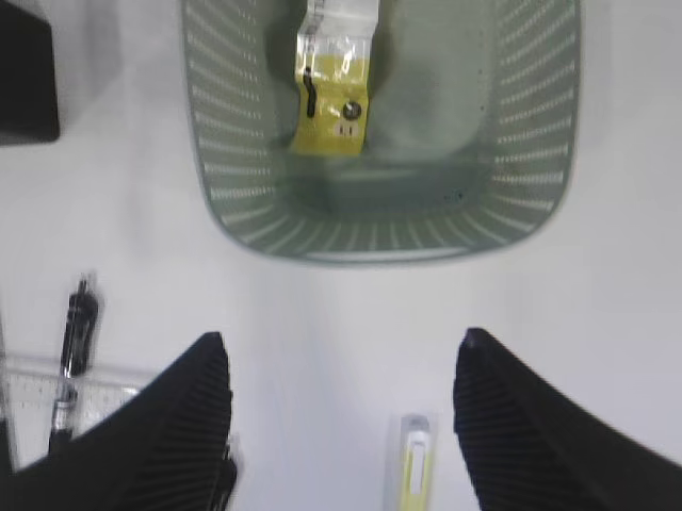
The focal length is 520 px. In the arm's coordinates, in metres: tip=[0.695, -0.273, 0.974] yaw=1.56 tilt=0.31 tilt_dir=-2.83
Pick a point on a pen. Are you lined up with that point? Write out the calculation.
Pen: at (83, 308)
Going straight down, the gripper lands at: (357, 263)
Error right in the image: about -0.163 m
Error up in the image: about -0.042 m
Image right, in the arm's axes = (cos(yaw), sin(yaw)) = (cos(1.56), sin(1.56)) = (0.011, 1.000)
Image up, in the arm's axes = (-sin(yaw), cos(yaw)) = (-1.000, 0.011)
Move = error right * image right + error up * image up = -0.163 * (0.011, 1.000) + (-0.042) * (-1.000, 0.011) = (0.040, -0.163) m
Target = tip + move = (0.695, -0.273) + (0.040, -0.163) = (0.735, -0.436) m
Distance to move = sqrt(0.040^2 + (-0.163)^2) = 0.168 m
Lined up (within 0.02 m)? 0.168 >= 0.02, so no
